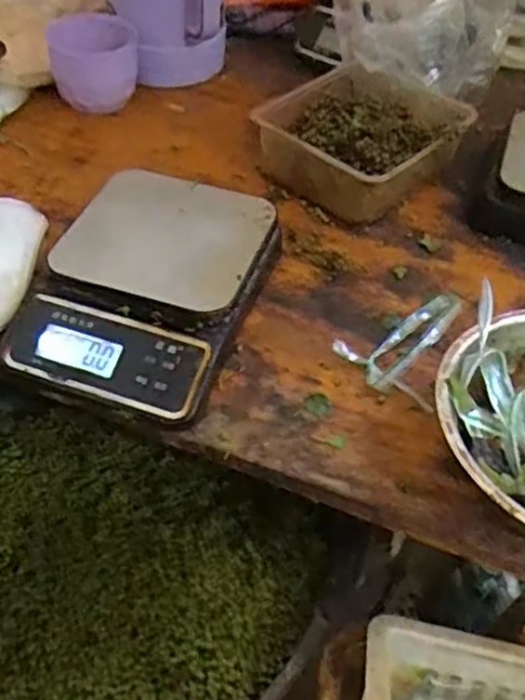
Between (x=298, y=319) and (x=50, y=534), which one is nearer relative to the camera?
(x=298, y=319)

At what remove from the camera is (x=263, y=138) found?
2.289 ft

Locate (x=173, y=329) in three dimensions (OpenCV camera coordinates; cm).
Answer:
(-6.4, -1.4, 49.7)

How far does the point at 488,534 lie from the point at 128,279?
0.315 meters

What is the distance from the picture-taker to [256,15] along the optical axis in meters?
0.929

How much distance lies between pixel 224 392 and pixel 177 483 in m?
0.214

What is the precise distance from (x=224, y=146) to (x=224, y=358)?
305 mm

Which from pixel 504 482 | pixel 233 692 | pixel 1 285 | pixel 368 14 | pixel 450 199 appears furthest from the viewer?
pixel 368 14

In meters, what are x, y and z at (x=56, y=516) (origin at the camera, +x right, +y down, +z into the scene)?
(-0.200, 0.161, 0.663)

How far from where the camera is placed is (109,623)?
56.5 cm

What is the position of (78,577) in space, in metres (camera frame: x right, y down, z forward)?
(-0.165, 0.204, 0.613)

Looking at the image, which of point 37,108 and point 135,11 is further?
point 135,11

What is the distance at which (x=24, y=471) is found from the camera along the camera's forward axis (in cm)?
67.8

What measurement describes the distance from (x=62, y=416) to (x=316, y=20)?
1.837ft

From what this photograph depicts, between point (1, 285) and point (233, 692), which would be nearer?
point (233, 692)

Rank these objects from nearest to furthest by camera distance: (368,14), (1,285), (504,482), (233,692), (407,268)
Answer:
(504,482) → (233,692) → (1,285) → (407,268) → (368,14)

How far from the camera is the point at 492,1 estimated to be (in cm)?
76.8

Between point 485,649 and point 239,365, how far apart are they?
280mm

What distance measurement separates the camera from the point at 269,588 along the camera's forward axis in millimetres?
550

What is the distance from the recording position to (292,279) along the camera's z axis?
23.65 inches

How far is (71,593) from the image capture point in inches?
23.52

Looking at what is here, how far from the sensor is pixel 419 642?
521 millimetres

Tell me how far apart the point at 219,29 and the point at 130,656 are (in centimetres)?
66.5
